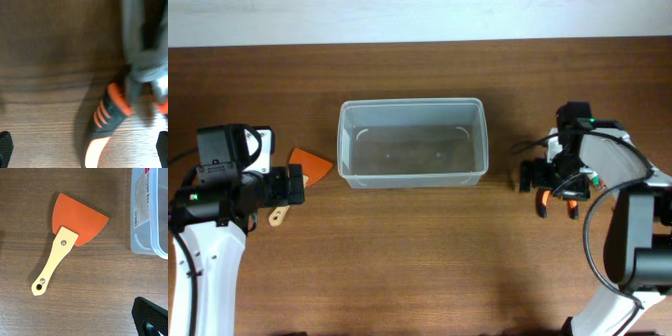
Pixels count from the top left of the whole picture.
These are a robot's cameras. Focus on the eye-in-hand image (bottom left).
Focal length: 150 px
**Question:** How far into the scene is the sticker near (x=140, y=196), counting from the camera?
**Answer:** 241 mm.

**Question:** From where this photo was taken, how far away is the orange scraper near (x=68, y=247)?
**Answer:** 263 mm.

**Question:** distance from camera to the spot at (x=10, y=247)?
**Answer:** 267 mm.

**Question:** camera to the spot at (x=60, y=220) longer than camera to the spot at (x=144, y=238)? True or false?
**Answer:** True.

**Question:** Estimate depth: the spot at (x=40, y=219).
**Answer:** 276 mm.

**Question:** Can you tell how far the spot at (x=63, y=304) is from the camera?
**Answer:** 271 mm.

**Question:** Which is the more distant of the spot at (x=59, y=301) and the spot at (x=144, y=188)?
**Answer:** The spot at (x=59, y=301).

